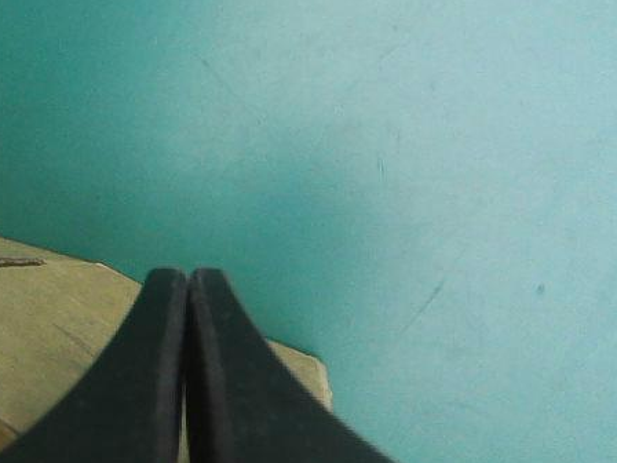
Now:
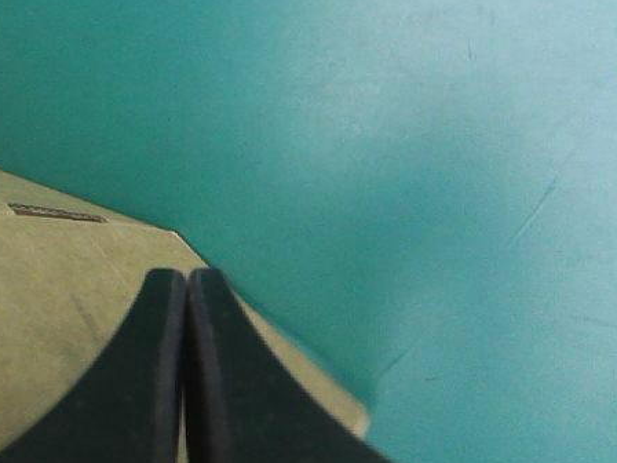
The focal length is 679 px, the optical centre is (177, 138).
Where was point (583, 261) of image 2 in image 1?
[460, 354]
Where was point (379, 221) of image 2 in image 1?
[290, 307]
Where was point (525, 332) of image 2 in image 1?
[409, 415]
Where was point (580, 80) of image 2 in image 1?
[467, 197]
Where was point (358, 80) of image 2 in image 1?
[281, 176]
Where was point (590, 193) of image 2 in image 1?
[469, 295]
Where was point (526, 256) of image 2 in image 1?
[414, 347]
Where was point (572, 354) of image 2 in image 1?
[446, 436]
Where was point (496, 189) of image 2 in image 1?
[393, 286]
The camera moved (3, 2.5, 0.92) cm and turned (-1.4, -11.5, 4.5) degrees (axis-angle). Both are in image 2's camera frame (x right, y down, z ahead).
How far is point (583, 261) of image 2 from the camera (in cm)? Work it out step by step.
Same point in image 1: (460, 354)
Lens distortion: small
Without the rotation = (460, 354) rotated by (1.4, 11.5, -4.5) degrees = (652, 329)
Parallax in x = 652 - 583 = 69 px
Pixels from centre = 652 - 177 = 475 px
Depth = (focal length * move right - pixels from centre * move ahead) / parallax = (679 * 3 - 475 * 0.92) / 69 = (2037 - 437) / 69 = 1600 / 69 = 23.2 cm
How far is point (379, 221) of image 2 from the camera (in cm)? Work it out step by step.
Same point in image 1: (290, 307)
Lens distortion: small
Without the rotation = (290, 307) rotated by (1.4, 11.5, -4.5) degrees = (449, 283)
Parallax in x = 449 - 379 = 70 px
Pixels from centre = 449 - 177 = 272 px
Depth = (focal length * move right - pixels from centre * move ahead) / parallax = (679 * 3 - 272 * 0.92) / 70 = (2037 - 250.24) / 70 = 1786.76 / 70 = 25.5 cm
